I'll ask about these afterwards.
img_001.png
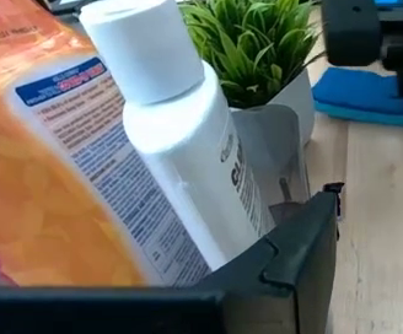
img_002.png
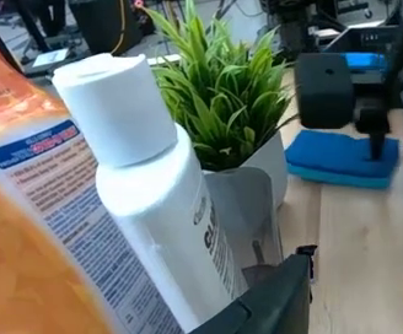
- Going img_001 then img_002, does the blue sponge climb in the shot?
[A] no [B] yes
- A
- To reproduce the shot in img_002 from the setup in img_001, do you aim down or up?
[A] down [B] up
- B
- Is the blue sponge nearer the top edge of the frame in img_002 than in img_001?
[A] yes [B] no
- B
